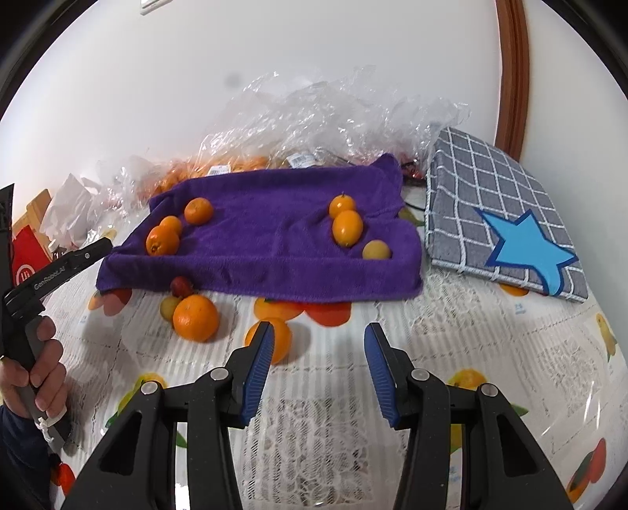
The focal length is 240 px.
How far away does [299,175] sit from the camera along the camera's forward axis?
1.132ft

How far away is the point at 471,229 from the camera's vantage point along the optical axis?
23.7 centimetres

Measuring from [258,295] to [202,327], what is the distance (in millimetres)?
59

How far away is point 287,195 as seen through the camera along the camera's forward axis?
13.65 inches

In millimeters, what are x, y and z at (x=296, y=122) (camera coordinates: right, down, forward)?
(-42, -267, 388)

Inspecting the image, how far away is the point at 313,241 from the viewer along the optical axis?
254 millimetres

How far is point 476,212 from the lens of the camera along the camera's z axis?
262mm

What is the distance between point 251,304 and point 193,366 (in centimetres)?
7.6

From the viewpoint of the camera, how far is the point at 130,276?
0.220 meters

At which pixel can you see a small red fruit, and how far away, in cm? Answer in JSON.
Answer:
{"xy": [181, 286], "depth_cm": 20.3}

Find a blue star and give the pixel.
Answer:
(527,244)

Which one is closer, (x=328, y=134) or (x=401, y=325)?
(x=401, y=325)

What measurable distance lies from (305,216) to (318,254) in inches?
2.76

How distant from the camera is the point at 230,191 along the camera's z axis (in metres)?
0.360

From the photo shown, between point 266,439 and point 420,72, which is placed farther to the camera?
point 420,72

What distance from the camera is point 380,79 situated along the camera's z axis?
377mm

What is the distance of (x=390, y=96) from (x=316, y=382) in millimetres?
366

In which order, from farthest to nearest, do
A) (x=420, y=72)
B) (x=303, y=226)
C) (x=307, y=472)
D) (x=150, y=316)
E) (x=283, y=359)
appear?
(x=420, y=72)
(x=303, y=226)
(x=150, y=316)
(x=283, y=359)
(x=307, y=472)

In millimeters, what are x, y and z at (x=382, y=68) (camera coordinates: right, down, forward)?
(129, -405, 358)

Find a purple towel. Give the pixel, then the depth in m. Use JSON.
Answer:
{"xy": [267, 235], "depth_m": 0.276}
